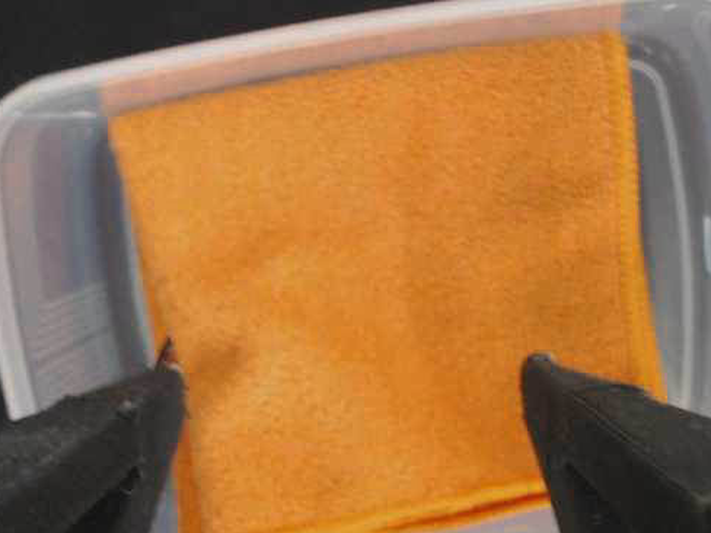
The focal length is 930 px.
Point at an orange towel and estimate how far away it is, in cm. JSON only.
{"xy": [366, 236], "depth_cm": 26.8}
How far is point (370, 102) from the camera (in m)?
0.263
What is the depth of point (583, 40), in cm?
25.8
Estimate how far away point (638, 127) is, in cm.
27.2
